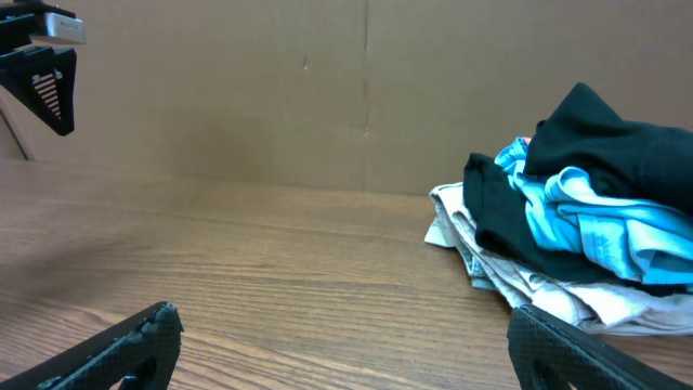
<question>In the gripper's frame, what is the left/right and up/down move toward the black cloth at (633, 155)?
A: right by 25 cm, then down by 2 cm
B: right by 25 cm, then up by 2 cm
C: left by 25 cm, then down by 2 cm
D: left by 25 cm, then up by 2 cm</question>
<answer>A</answer>
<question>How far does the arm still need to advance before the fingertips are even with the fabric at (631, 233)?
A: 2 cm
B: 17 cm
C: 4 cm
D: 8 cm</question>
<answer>B</answer>
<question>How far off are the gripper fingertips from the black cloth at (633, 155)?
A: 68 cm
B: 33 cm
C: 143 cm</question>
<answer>B</answer>
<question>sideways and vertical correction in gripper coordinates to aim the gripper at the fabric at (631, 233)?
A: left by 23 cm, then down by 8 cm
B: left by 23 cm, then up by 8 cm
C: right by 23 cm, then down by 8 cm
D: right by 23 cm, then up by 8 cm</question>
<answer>C</answer>
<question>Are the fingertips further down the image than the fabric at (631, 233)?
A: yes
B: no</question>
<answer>A</answer>
